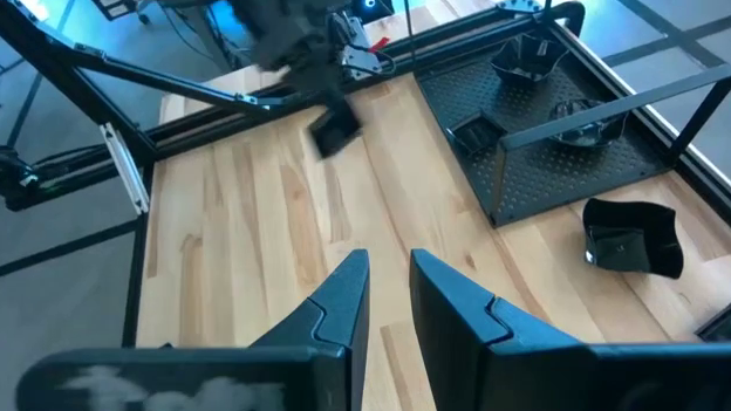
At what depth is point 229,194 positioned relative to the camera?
60.6cm

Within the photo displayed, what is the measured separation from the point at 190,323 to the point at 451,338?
503 mm

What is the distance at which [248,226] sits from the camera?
0.562m

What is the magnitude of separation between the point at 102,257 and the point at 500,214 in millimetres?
1851

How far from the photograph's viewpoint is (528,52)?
23.81 inches

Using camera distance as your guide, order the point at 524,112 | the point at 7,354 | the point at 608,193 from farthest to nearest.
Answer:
the point at 7,354 > the point at 524,112 > the point at 608,193

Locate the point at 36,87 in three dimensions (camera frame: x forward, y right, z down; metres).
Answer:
(2.761, -2.430, -0.874)

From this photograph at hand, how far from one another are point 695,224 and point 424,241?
30.3 centimetres

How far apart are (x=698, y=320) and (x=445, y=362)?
442 mm

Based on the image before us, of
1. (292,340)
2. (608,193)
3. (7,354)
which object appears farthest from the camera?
(7,354)

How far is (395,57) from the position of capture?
0.681 metres

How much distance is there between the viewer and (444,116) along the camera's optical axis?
593 mm

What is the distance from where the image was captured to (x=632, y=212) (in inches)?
16.71

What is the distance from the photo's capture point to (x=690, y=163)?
1.487 feet

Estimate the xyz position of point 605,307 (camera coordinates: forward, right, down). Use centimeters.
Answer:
(40.4, 25.4, 10.8)

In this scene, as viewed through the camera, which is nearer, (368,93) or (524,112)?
(524,112)

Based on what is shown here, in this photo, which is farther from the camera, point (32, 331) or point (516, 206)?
point (32, 331)

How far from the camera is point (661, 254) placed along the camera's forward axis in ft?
1.306

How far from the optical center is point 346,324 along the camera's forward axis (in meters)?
0.065

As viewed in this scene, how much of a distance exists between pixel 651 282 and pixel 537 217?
0.439ft

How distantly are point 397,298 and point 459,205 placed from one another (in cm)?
14.9

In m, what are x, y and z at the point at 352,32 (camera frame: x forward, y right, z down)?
(0.690, -0.025, -0.315)

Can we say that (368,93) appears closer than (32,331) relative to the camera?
Yes
